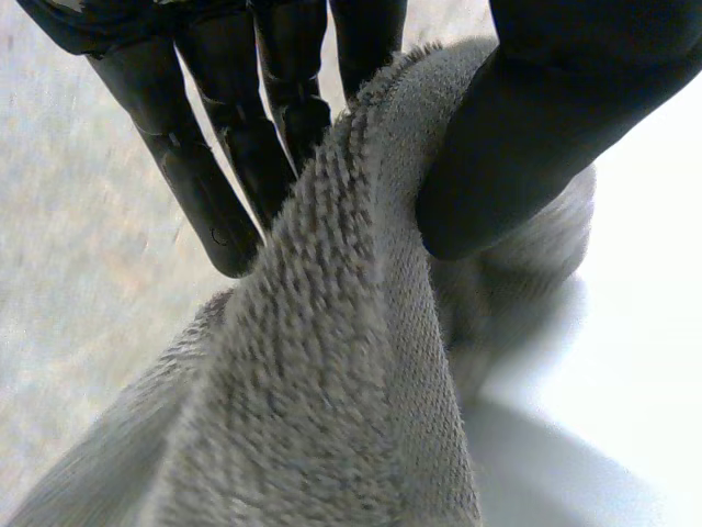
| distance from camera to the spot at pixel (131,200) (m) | 0.43 |
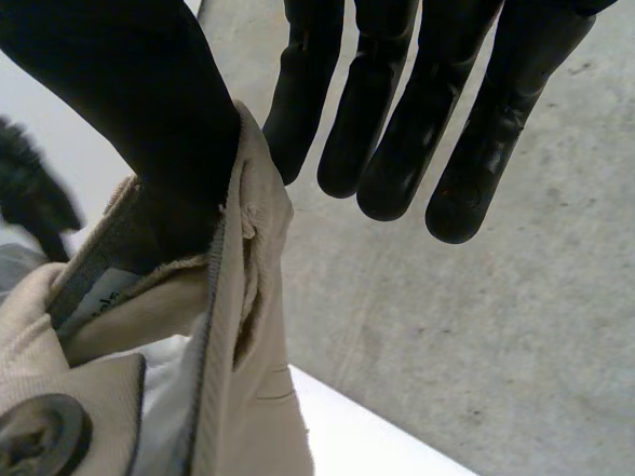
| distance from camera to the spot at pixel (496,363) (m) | 0.59 |
